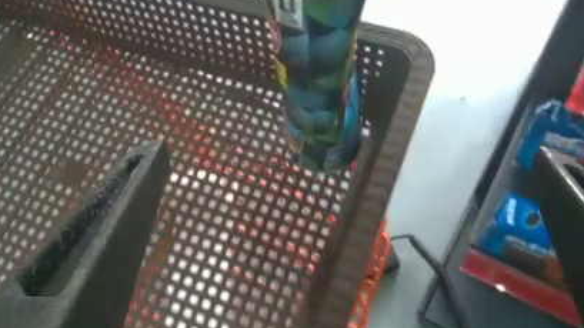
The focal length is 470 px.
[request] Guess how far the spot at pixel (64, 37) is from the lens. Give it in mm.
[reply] 524
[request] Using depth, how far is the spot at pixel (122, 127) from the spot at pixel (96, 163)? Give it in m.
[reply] 0.044
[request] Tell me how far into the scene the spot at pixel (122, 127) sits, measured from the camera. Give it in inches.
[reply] 18.4
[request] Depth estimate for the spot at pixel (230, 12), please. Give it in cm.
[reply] 41.9
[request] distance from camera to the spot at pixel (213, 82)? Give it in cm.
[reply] 47.5
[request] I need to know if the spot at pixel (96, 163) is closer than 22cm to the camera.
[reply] Nope.
